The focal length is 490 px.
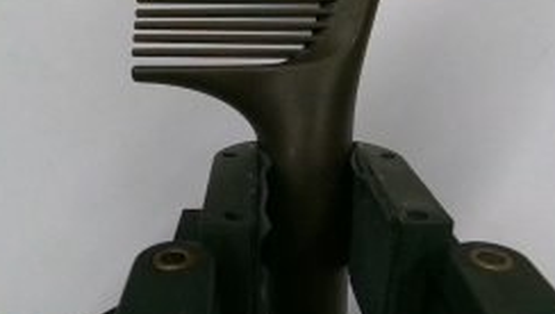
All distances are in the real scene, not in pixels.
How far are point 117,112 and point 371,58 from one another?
0.097m

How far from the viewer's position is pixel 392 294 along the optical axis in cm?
7.8

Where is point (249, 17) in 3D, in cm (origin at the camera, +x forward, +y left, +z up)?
(9.8, 0.6, 2.7)

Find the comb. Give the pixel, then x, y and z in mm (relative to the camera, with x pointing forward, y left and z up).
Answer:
(305, 126), at (96, -5, 6)

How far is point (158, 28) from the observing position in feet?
0.322

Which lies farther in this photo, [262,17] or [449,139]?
[449,139]

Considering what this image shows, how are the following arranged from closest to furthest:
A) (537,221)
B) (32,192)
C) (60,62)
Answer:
(537,221)
(32,192)
(60,62)

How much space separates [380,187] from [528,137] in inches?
4.02

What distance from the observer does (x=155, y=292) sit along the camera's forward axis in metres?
0.065

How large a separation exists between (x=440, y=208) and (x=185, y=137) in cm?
11.6

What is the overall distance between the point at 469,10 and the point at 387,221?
0.139m

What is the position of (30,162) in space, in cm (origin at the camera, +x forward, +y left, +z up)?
(18.1, 9.2, -0.2)

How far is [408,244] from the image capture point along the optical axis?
0.076 metres

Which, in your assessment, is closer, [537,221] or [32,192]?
[537,221]

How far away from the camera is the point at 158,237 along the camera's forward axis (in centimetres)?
16.4

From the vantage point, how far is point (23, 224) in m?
0.171

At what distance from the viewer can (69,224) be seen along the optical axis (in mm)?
169

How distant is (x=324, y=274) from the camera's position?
96mm
